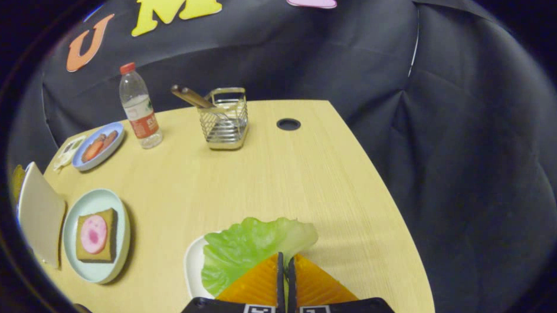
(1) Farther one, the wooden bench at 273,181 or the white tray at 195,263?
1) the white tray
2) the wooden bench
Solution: 2
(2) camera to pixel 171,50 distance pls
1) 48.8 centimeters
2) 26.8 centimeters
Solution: 1
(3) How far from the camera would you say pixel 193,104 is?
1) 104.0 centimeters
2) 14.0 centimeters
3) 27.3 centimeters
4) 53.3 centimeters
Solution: 3
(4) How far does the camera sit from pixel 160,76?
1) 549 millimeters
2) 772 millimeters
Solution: 1
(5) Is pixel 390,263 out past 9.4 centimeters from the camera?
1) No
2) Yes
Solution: 2
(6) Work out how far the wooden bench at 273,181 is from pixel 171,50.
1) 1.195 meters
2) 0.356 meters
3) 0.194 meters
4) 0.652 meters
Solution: 4
